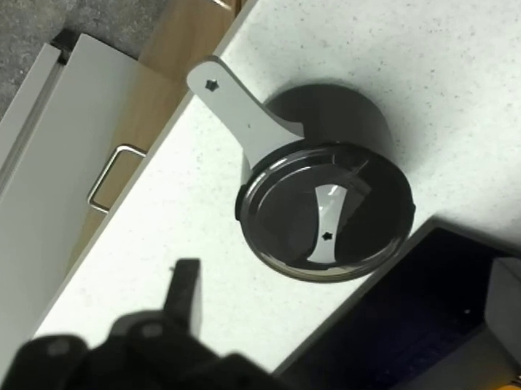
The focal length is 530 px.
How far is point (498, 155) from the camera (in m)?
0.419
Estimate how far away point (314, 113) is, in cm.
32.9
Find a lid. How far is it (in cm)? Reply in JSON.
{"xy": [326, 209], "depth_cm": 33.4}
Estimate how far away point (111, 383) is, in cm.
11.1
